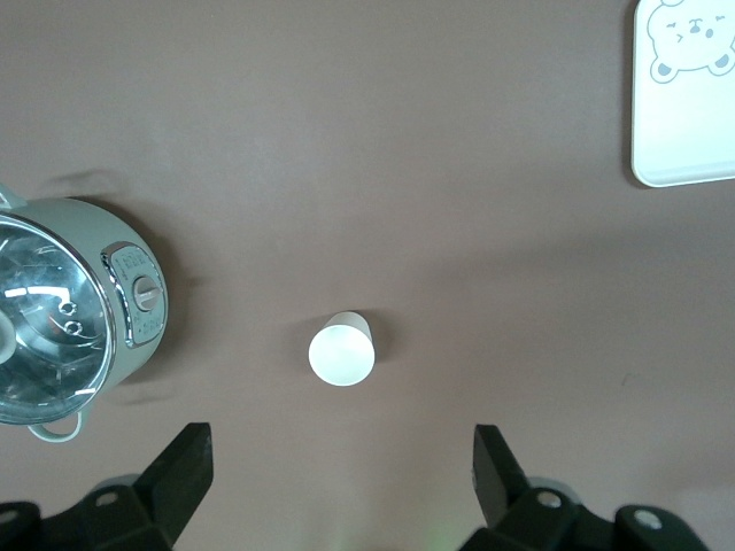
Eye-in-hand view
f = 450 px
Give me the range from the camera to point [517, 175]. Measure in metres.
0.541 metres
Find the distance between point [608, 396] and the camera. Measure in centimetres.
60.5 centimetres
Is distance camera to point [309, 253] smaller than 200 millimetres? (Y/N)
N
